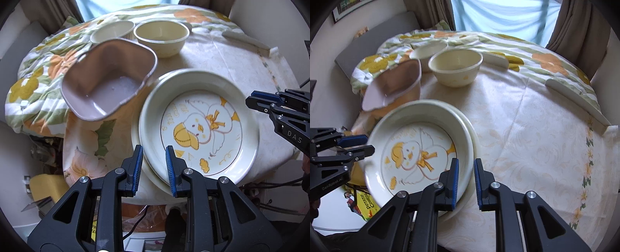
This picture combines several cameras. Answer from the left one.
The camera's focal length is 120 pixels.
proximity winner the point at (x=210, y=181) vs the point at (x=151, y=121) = point at (x=210, y=181)
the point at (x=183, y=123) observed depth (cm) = 16.6
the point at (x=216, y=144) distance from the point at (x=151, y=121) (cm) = 9.9
